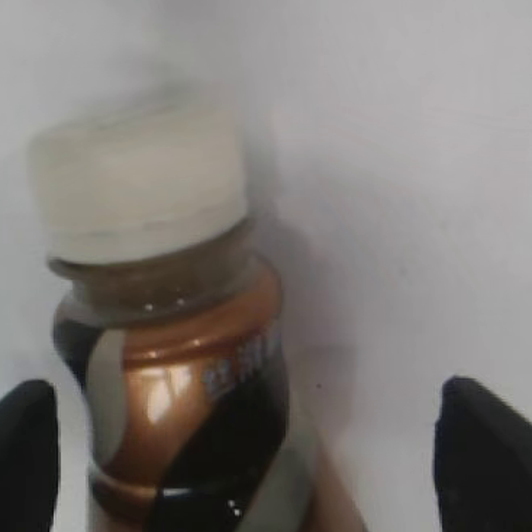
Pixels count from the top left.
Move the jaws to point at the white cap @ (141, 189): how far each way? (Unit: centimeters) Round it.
1 to the left, 5 up
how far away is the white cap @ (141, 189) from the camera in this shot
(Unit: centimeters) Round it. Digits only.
10
